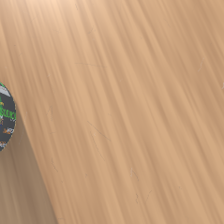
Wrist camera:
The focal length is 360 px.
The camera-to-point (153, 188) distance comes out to 0.250 metres.
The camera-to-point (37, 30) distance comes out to 0.276 metres.
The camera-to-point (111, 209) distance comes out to 0.251 metres.
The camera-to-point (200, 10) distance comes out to 0.261 metres.
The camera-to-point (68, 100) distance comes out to 0.265 metres.
